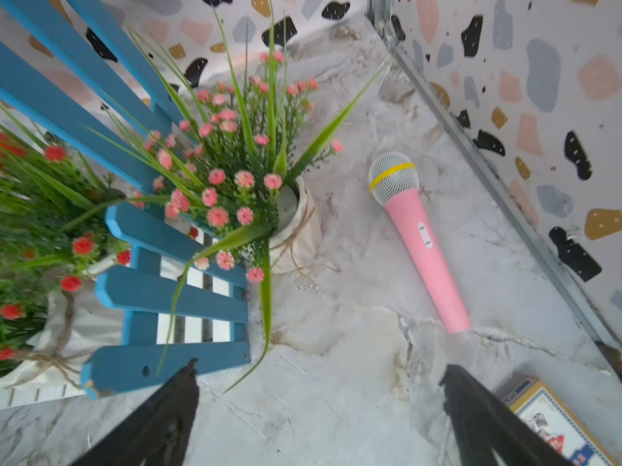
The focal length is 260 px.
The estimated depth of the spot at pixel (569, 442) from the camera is 18.8 cm.
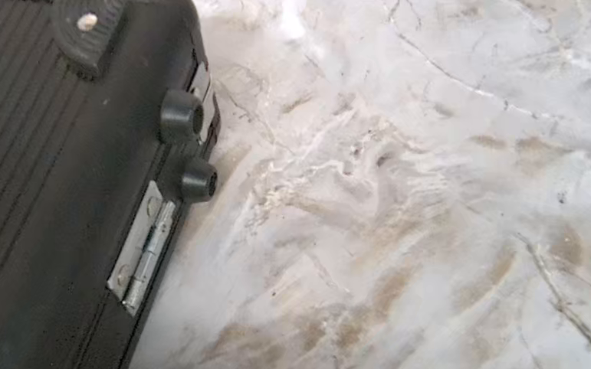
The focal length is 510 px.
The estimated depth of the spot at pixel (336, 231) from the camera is 17.9 cm.
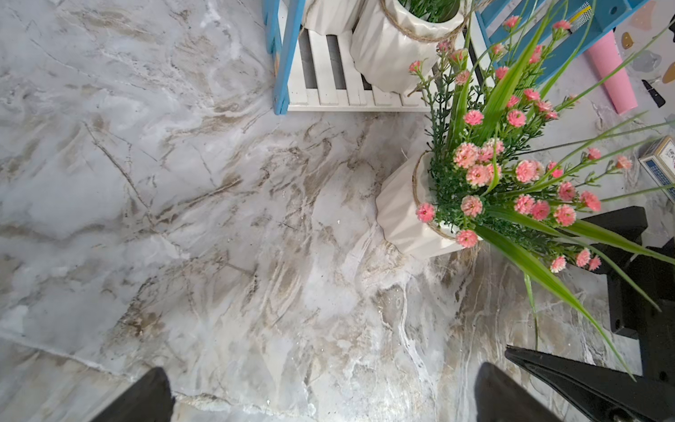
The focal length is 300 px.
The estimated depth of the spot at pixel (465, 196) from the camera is 21.2 cm.
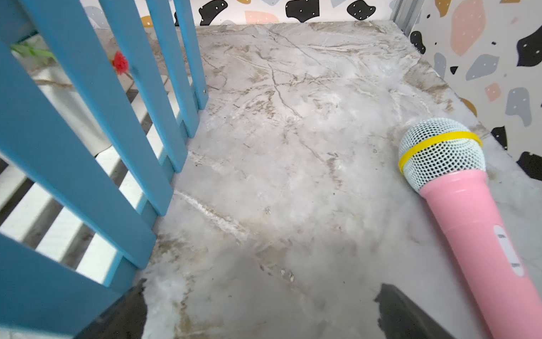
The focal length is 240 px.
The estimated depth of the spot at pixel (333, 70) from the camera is 29.4 cm.
